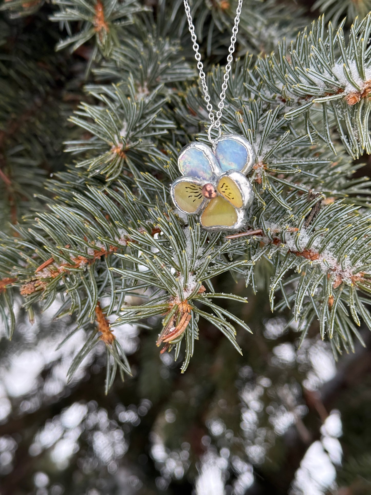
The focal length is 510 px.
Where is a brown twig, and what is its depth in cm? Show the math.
Location: (104, 325)
Endpoints: (96, 304), (110, 343)
Size in pixels = sqrt((110 - 96)^2 + (343 - 304)^2) = 41 px
True size ≈ 1.5 cm
Depth = focal length * true size / size in pixels = 510 * 1.5 / 41 = 18.7 cm
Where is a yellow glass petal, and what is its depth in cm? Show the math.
Location: (218, 213)
Endpoints: (201, 216), (236, 211)
Size in pixels = sqrt((236 - 201)^2 + (216 - 211)^2) = 35 px
True size ≈ 1.2 cm
Depth = focal length * true size / size in pixels = 510 * 1.2 / 35 = 17.5 cm
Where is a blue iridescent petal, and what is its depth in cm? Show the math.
Location: (197, 161)
Endpoints: (180, 152), (217, 170)
Size in pixels = sqrt((217 - 180)^2 + (170 - 152)^2) = 41 px
True size ≈ 1.4 cm
Depth = focal length * true size / size in pixels = 510 * 1.4 / 41 = 17.4 cm
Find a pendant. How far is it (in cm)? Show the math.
Location: (215, 183)
Endpoints: (209, 230), (222, 135)
Size in pixels = sqrt((222 - 209)^2 + (230 - 135)^2) = 96 px
True size ≈ 3.3 cm
Depth = focal length * true size / size in pixels = 510 * 3.3 / 96 = 17.5 cm
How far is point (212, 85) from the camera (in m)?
0.206
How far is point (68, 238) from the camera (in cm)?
18.1
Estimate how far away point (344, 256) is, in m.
0.158
